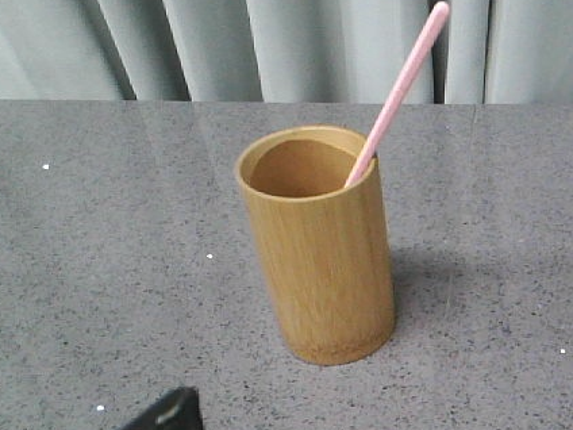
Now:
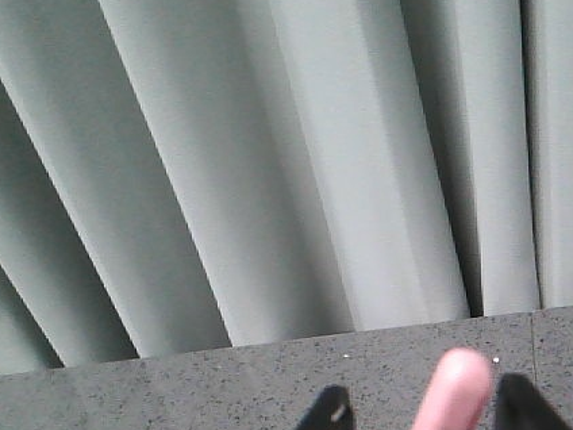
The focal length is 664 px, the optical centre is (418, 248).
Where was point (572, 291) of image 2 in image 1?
[505, 93]
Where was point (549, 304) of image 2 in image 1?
[488, 103]
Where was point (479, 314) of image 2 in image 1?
[441, 103]
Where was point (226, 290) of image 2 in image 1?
[266, 56]
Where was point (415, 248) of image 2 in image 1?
[404, 45]
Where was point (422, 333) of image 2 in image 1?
[400, 107]
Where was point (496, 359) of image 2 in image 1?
[447, 126]
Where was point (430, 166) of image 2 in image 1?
out of view
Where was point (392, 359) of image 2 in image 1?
hidden
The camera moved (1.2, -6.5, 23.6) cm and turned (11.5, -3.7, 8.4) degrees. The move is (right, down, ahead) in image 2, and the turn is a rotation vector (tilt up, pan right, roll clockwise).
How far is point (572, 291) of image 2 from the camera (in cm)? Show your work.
Same point in image 1: (505, 93)
Lens distortion: small
With the camera's turn undone = (505, 93) rotated by (-11.5, 3.7, -8.4) degrees = (532, 214)
Parallax in y = 214 - 291 = -77 px
Pixels from centre = 214 - 248 = -34 px
Depth = (focal length · move down - pixels from centre · move ahead) / parallax = (664 · (-6.5) - (-34) · 23.6) / (-77) = (-4316 - (-802.4)) / (-77) = -3513.6 / (-77) = 45.6 cm
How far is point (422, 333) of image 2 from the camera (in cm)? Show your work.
Same point in image 1: (400, 107)
Lens distortion: small
With the camera's turn undone = (400, 107) rotated by (-11.5, 3.7, -8.4) degrees = (432, 243)
Parallax in y = 243 - 333 = -90 px
Pixels from centre = 243 - 248 = -5 px
Depth = (focal length · move down - pixels from centre · move ahead) / parallax = (664 · (-6.5) - (-5) · 23.6) / (-90) = (-4316 - (-118)) / (-90) = -4198 / (-90) = 46.6 cm
